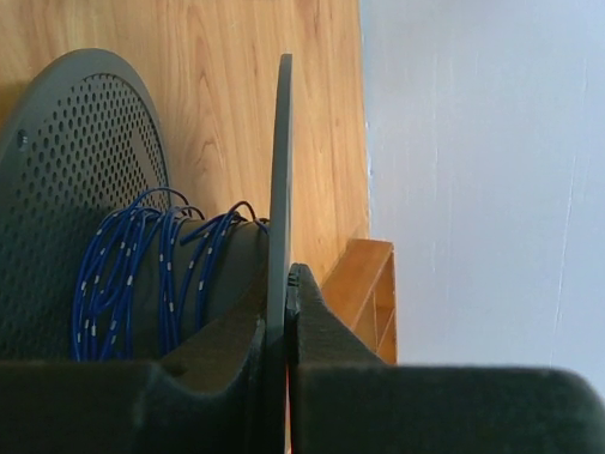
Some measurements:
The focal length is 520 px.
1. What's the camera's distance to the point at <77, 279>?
15.3 centimetres
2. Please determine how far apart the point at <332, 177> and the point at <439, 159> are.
15.5 centimetres
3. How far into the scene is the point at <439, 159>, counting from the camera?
61.1 centimetres
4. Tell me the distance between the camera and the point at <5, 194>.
11.6 centimetres
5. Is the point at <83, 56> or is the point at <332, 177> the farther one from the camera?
The point at <332, 177>
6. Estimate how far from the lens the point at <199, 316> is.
15.2 centimetres
